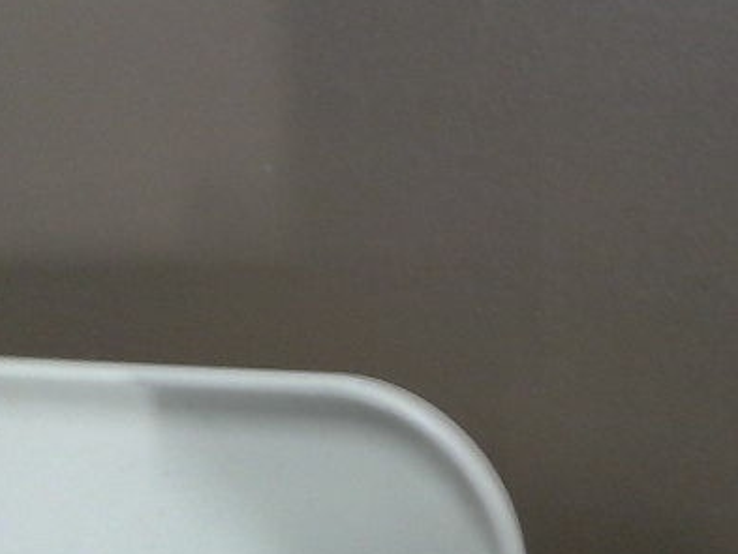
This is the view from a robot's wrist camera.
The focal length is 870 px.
1. What's the distance from my viewpoint to the spot at column 442, row 293?
18.4 centimeters.
2. How far from the spot at column 0, row 511 is the spot at column 442, row 293?
10.0 centimeters.
3. what is distance of the spot at column 6, row 215 to the camera
21.6 centimeters.
4. What's the depth of the spot at column 15, row 549 in this frame?
18.4 centimeters.
5. Estimate the camera's range to the spot at column 631, row 192.
17.0 centimeters.
6. Depth reading at the spot at column 720, row 367?
16.7 centimeters.
